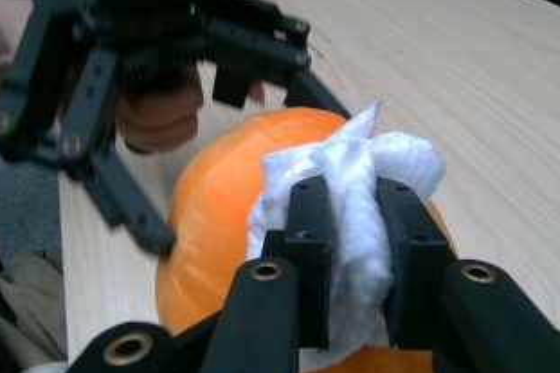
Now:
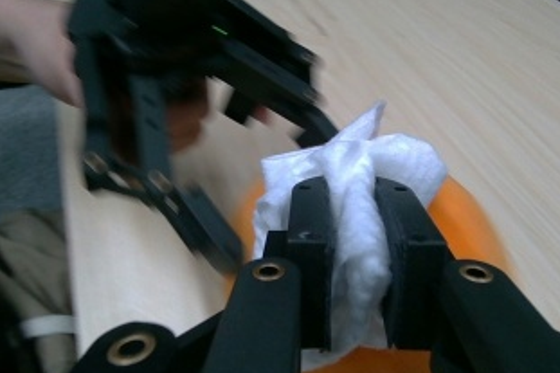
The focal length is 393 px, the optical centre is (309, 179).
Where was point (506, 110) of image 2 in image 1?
[516, 119]
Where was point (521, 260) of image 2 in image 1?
[545, 277]
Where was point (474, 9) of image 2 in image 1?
[473, 22]
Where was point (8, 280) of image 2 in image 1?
[10, 327]
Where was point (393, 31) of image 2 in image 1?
[392, 49]
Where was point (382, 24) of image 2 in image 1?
[380, 43]
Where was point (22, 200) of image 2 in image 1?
[41, 244]
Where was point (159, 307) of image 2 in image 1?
hidden
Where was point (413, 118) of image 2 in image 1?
[417, 133]
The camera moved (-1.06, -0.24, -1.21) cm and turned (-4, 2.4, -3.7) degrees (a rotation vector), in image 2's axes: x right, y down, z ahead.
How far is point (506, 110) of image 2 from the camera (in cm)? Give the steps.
In image 1: (516, 119)
Lens distortion: small
Without the rotation = (516, 119) rotated by (4, -2.4, 3.7) degrees = (502, 105)
Shift in y = 105 - 110 = -5 px, too small to triangulate
Depth ≈ 35.5 cm
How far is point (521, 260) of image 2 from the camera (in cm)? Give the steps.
In image 1: (545, 277)
Lens distortion: small
Without the rotation = (545, 277) rotated by (4, -2.4, 3.7) degrees = (514, 260)
Shift in x = 514 - 521 = -7 px, too small to triangulate
Depth ≈ 25.5 cm
